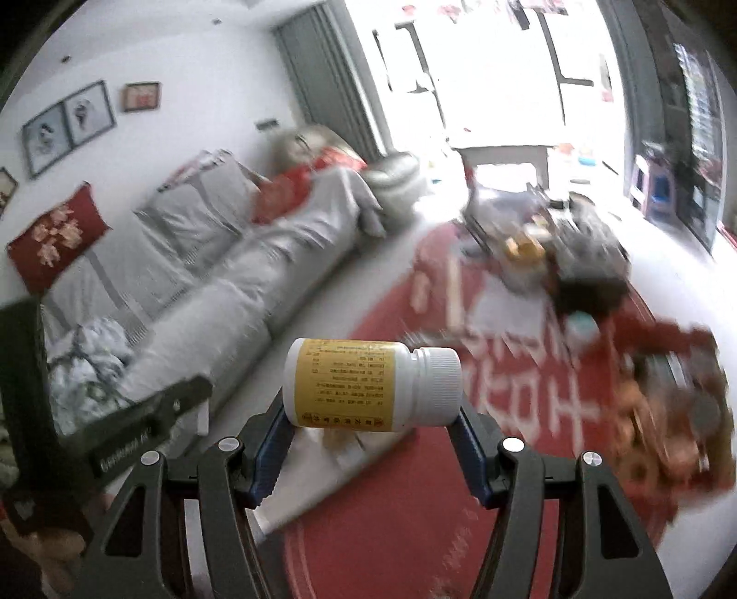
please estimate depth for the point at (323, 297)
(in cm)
164.1 cm from the camera.
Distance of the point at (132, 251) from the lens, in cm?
107.0 cm, roughly.
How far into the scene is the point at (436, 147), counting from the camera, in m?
Maybe 2.859 m.
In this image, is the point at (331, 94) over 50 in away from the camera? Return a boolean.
true
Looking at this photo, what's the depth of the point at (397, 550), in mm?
About 265 mm.
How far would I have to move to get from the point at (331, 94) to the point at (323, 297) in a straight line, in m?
Around 2.037 m.
